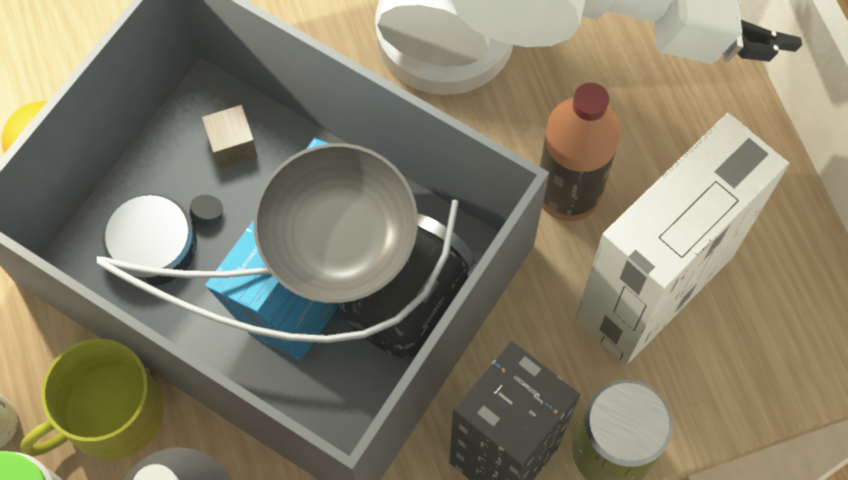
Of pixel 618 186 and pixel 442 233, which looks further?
pixel 618 186

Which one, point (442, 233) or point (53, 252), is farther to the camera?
point (53, 252)

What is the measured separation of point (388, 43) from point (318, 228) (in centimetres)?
25.4

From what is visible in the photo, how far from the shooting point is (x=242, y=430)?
1.21 m

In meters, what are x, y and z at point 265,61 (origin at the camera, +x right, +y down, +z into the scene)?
(-0.151, -0.170, 1.256)

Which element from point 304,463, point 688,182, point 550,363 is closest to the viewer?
point 688,182

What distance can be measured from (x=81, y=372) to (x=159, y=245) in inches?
5.37

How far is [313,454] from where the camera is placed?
3.535 feet

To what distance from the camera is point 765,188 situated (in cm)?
106.5

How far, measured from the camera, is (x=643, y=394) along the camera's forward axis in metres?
1.11

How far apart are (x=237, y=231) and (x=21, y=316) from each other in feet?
0.71

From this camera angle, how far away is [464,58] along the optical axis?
1.27 meters

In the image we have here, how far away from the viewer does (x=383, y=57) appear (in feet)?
4.39

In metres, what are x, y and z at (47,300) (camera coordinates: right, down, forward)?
(-0.352, 0.057, 1.234)

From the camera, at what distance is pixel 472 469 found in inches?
45.02

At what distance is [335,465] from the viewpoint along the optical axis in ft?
3.47

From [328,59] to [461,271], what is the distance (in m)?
0.22
